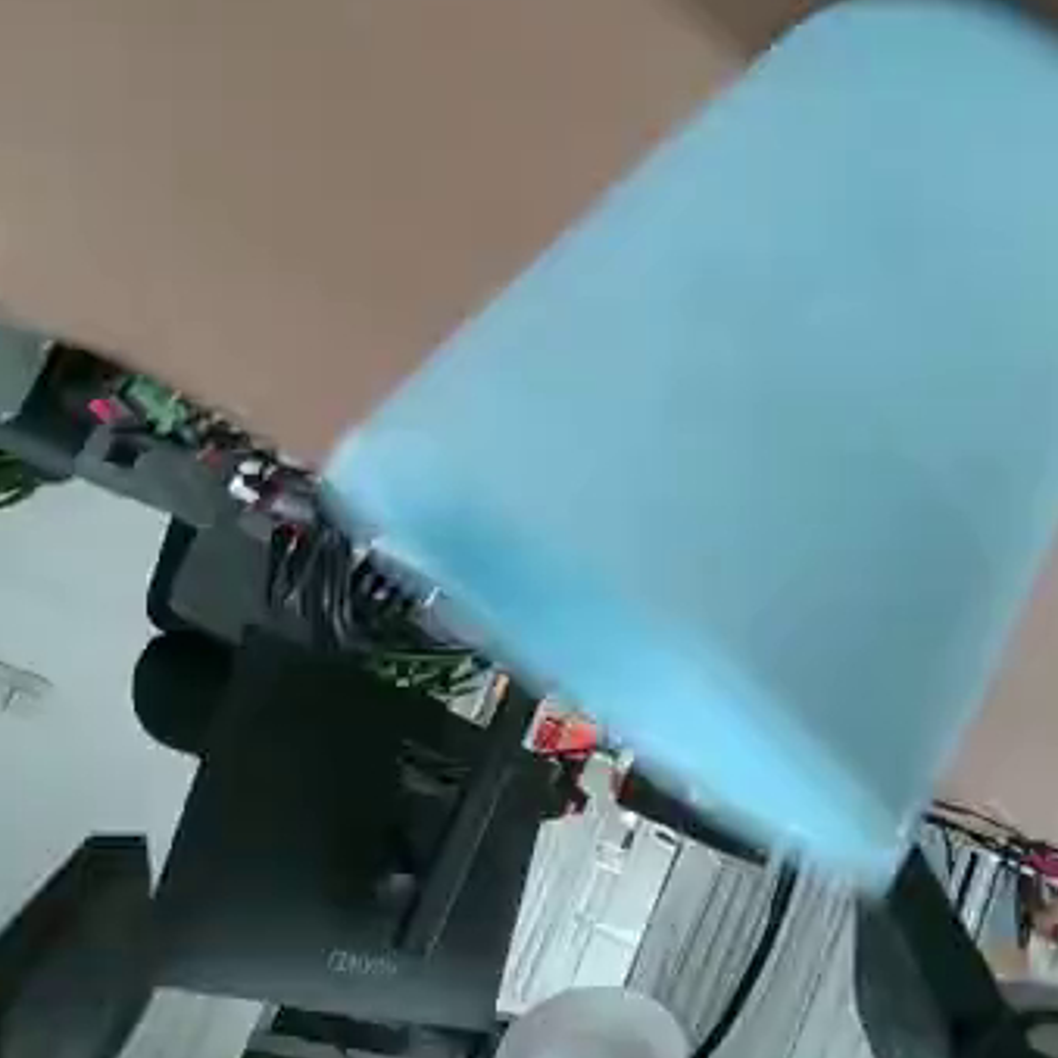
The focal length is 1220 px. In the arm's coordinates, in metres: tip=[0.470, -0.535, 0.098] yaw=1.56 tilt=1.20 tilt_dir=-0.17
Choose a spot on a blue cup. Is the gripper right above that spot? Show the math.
Blue cup: at (775, 419)
Where the gripper would land: (812, 153)
Error right in the image ≈ 0.009 m (as if seen from straight overhead; perspective puts the point's pixel left of the landing spot)
Error up in the image ≈ 0.056 m (as if seen from straight overhead; perspective puts the point's pixel below the landing spot)
Image right, in the arm's axes = (cos(yaw), sin(yaw)) = (cos(1.56), sin(1.56)) = (0.011, 1.000)
Image up, in the arm's axes = (-sin(yaw), cos(yaw)) = (-1.000, 0.011)
Move = error right × image right + error up × image up = 0.009 × (0.011, 1.000) + 0.056 × (-1.000, 0.011) = (-0.056, 0.010) m
Goal = tip + move = (0.470, -0.535) + (-0.056, 0.010) = (0.414, -0.525) m
Length of the move = √((-0.056)² + 0.010²) = 0.057 m
Lined up (within 0.02 m)? 0.057 ≥ 0.02, so no
